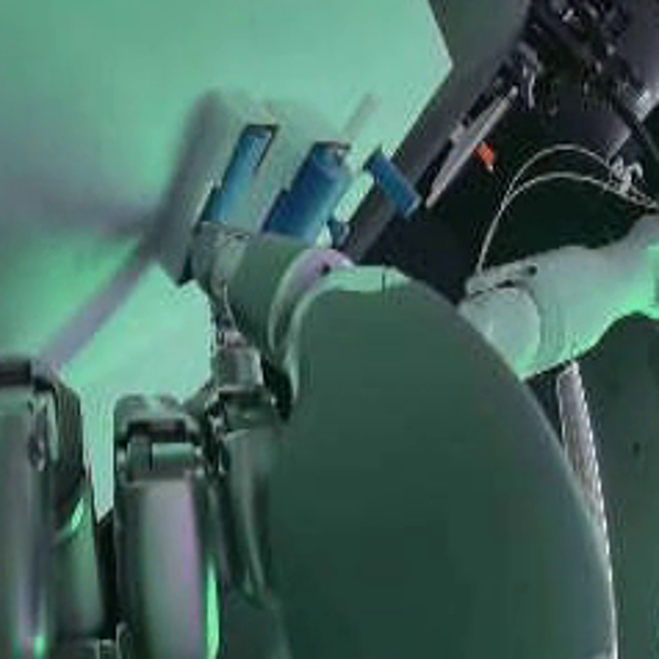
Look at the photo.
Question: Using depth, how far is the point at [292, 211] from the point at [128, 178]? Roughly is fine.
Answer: I'd say 66mm.

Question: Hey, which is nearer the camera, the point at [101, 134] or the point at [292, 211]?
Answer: The nearer one is the point at [101, 134].

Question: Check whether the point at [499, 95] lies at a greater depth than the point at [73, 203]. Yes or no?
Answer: Yes.

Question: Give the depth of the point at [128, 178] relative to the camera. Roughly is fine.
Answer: It's roughly 93mm from the lens.

